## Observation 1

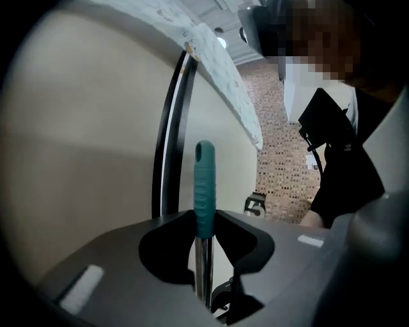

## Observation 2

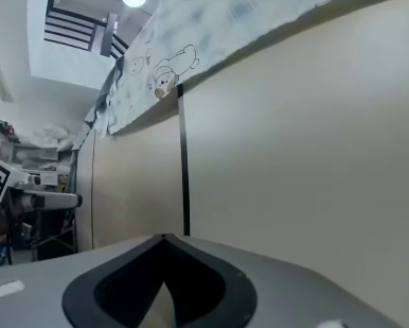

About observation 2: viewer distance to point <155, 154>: 348 mm.
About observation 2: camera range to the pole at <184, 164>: 259 mm.
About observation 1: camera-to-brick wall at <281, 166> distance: 1820 mm.
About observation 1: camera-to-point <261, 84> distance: 2188 mm.
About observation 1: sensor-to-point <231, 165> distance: 316 mm.
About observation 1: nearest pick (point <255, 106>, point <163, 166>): Point <163, 166>.
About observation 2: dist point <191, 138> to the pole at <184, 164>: 44 mm.
